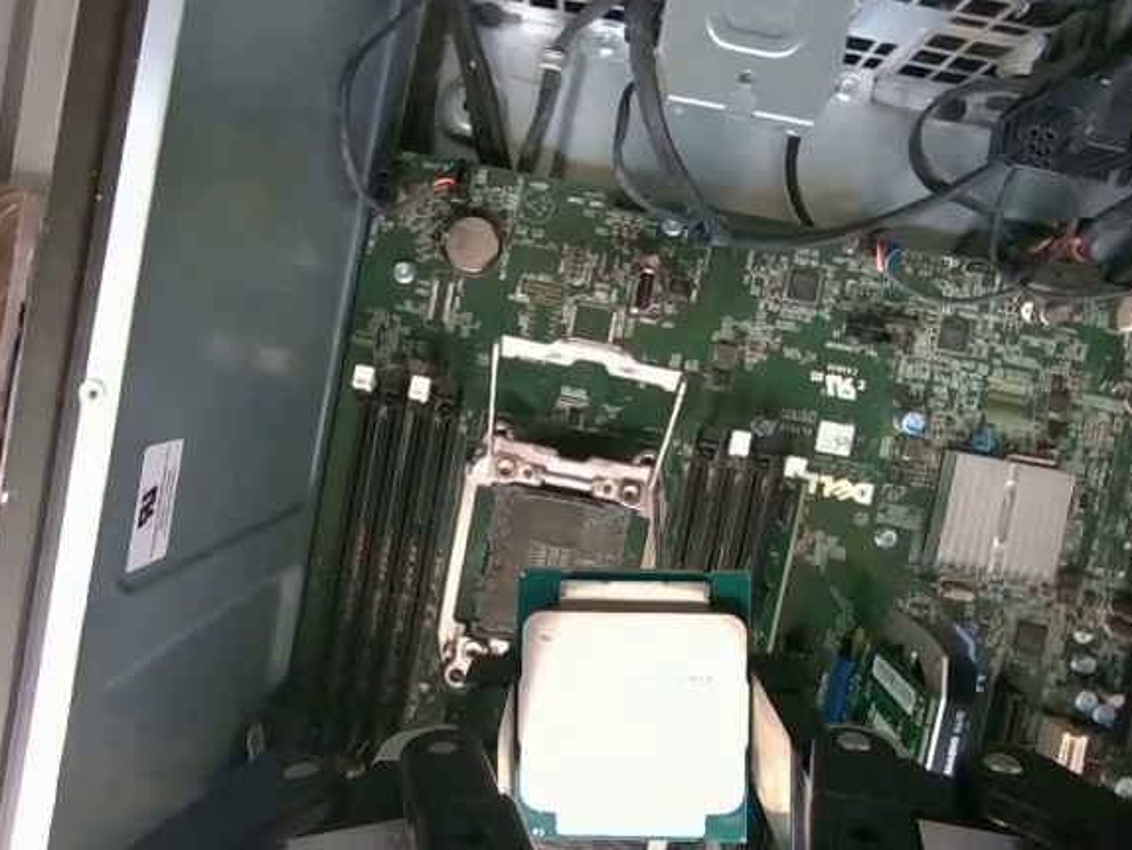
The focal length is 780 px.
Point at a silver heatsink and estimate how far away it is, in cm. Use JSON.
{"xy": [1002, 512], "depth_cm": 28.3}
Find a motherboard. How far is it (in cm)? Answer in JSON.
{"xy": [585, 386], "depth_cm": 29.4}
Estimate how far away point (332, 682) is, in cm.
30.1
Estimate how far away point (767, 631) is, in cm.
29.6
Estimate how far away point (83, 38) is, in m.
0.14
